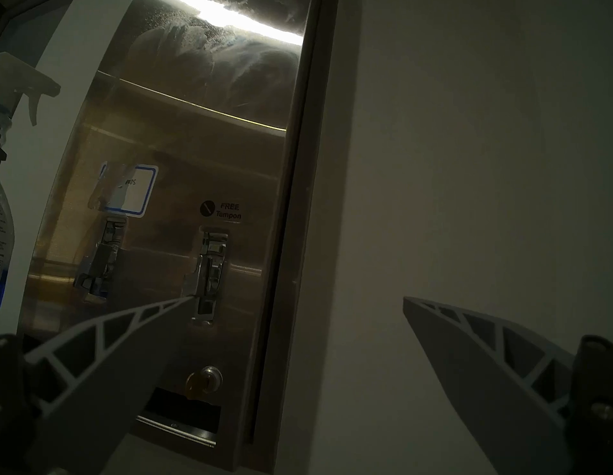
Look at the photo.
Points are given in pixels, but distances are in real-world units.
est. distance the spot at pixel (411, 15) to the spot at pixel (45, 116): 610 mm.
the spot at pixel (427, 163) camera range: 324 mm.
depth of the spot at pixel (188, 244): 295 mm.
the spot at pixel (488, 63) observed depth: 339 mm.
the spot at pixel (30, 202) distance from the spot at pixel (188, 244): 342 mm.
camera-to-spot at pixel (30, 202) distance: 420 mm.
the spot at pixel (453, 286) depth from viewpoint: 290 mm.
